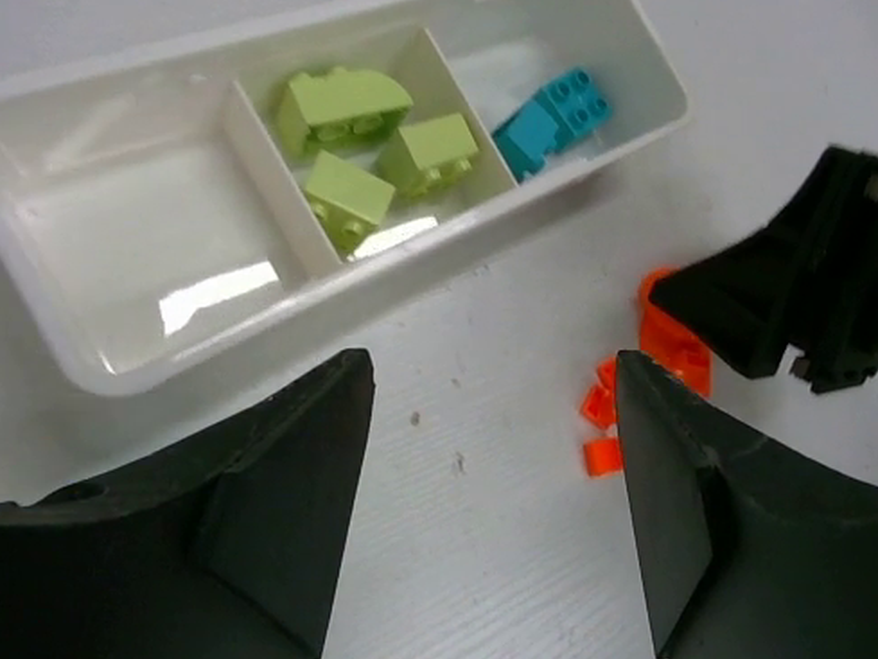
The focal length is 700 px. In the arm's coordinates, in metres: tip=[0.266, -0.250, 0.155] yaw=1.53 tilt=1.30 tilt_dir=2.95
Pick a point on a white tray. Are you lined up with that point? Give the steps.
White tray: at (128, 184)
Spot straight below the gripper: (336, 455)
Gap right in the image ≈ -0.089 m
Gap up in the image ≈ 0.094 m
Image right, in the arm's axes = (cos(yaw), sin(yaw)) = (cos(1.53), sin(1.53)) = (0.041, 0.999)
Image up, in the arm's axes = (-sin(yaw), cos(yaw)) = (-0.999, 0.041)
Move = gap right · image right + gap up · image up = -0.089 · (0.041, 0.999) + 0.094 · (-0.999, 0.041) = (-0.098, -0.085) m
Goal = tip + move = (0.266, -0.250) + (-0.098, -0.085) = (0.168, -0.335) m
Length of the move = √((-0.098)² + (-0.085)²) = 0.130 m
Lined up (within 0.02 m)? 0.130 ≥ 0.02, so no
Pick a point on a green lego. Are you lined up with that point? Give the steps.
Green lego: at (343, 106)
Spot straight below the gripper: (336, 455)
Gap right in the image ≈ -0.019 m
Gap up in the image ≈ 0.129 m
Image right, in the arm's axes = (cos(yaw), sin(yaw)) = (cos(1.53), sin(1.53)) = (0.041, 0.999)
Image up, in the arm's axes = (-sin(yaw), cos(yaw)) = (-0.999, 0.041)
Move = gap right · image right + gap up · image up = -0.019 · (0.041, 0.999) + 0.129 · (-0.999, 0.041) = (-0.130, -0.014) m
Goal = tip + move = (0.266, -0.250) + (-0.130, -0.014) = (0.136, -0.264) m
Length of the move = √((-0.130)² + (-0.014)²) = 0.131 m
Lined up (within 0.02 m)? 0.131 ≥ 0.02, so no
